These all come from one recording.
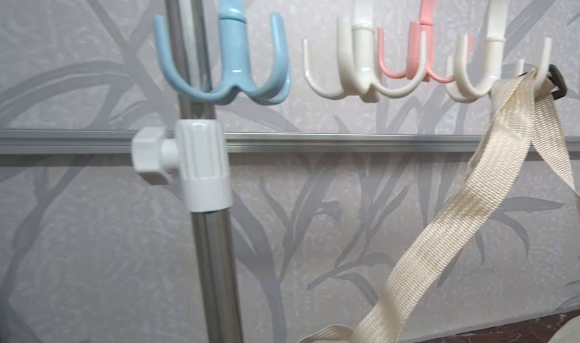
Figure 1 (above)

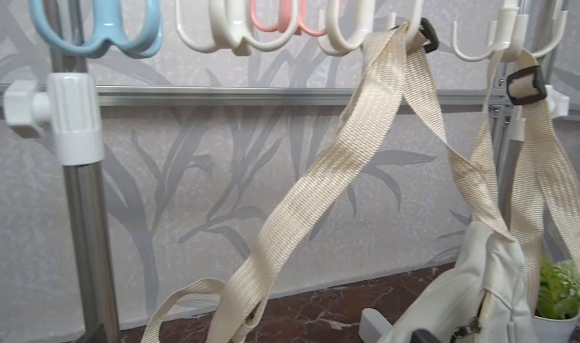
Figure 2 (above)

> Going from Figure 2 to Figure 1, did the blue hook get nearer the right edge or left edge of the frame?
Right edge.
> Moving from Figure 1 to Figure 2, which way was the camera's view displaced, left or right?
Right.
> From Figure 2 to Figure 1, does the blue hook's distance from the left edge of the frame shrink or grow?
Grow.
